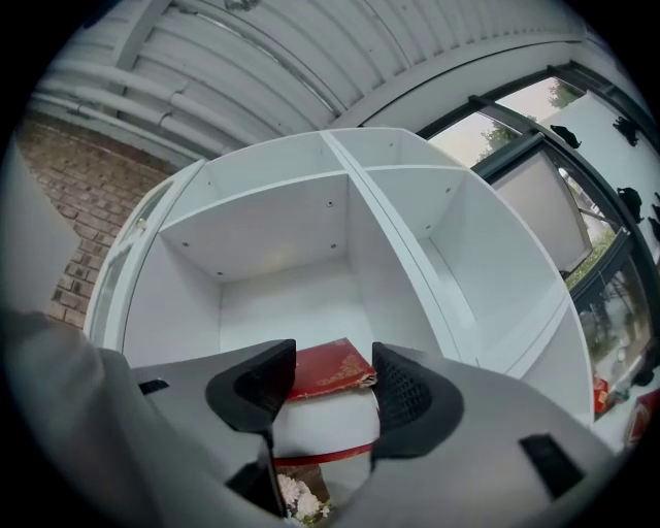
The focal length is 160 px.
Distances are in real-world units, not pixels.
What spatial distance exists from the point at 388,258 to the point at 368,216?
6.8cm

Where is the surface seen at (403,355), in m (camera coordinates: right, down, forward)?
(0.041, 0.053, 0.078)

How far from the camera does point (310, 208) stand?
29.3cm

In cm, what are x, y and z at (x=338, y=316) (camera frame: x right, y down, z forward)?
(1.5, 12.7, 37.1)

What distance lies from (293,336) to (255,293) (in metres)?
0.17

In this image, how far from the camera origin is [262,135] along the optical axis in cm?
110.6

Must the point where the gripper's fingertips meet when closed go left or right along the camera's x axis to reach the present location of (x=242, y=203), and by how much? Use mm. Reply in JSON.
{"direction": "left", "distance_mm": 152}

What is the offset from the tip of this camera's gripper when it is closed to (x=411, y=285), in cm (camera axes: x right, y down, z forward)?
(8.2, -3.3, 3.1)

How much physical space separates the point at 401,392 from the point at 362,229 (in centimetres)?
22.1

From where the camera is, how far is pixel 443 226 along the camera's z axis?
39.3cm

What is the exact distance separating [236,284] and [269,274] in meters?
0.11

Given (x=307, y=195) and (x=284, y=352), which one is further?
(x=307, y=195)

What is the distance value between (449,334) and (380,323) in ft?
0.55

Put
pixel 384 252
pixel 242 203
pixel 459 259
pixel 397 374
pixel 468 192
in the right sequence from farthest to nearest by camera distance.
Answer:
pixel 459 259, pixel 468 192, pixel 242 203, pixel 384 252, pixel 397 374

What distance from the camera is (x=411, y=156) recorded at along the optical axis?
1.430ft

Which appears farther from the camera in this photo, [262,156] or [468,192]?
[262,156]

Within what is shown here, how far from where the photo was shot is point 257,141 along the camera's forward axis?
85.2 centimetres

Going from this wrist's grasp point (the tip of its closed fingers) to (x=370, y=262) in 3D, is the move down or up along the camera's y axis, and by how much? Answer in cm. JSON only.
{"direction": "up", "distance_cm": 5.6}

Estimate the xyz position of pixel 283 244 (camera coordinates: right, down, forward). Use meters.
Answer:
(-0.118, -0.046, 0.360)

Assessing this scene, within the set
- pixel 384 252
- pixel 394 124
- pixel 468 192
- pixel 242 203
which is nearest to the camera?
pixel 384 252

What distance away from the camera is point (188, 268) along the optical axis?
300 mm

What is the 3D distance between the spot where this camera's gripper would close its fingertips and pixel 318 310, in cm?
28.4

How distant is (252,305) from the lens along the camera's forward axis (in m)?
0.40

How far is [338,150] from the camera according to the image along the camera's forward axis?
0.31m

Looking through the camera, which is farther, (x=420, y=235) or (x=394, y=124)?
(x=394, y=124)

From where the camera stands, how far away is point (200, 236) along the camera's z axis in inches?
10.68

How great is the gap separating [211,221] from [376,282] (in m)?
0.32
